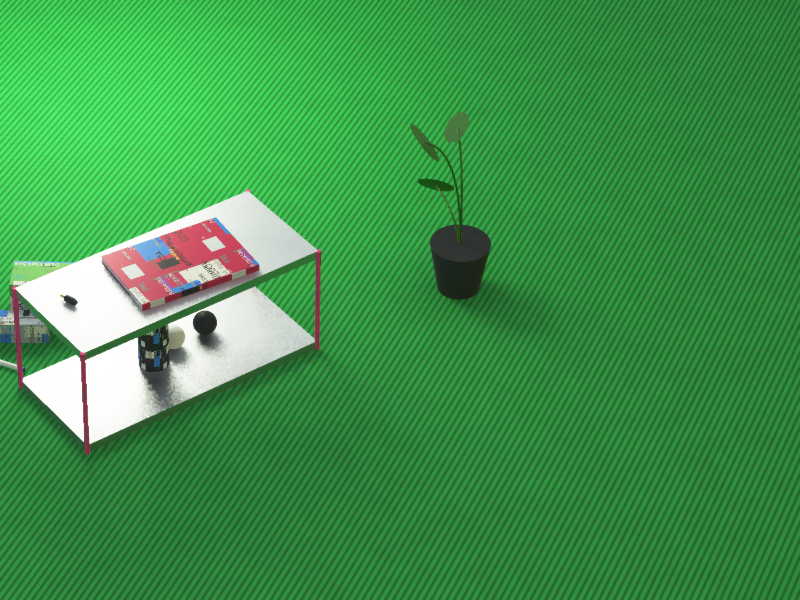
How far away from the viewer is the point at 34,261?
537.5cm

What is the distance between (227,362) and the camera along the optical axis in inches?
207.74

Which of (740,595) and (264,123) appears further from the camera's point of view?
(264,123)

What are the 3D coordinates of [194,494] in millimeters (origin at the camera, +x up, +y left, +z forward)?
(-320, 339, 5036)

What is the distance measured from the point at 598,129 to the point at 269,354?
94.3 centimetres

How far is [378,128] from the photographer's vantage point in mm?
5863

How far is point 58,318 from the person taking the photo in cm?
504.3

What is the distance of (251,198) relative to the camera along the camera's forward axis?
5316 mm

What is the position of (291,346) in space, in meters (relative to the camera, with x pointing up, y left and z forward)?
(-0.081, 0.189, 5.315)

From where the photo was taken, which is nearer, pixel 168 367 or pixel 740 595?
pixel 740 595

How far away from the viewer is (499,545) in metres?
4.960

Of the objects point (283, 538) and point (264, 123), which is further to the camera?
point (264, 123)

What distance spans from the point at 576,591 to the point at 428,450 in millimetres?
407

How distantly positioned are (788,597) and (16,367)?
4.541 feet

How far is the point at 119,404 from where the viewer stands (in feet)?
17.001

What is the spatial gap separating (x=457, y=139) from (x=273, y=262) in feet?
1.375

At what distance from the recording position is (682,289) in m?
5.499
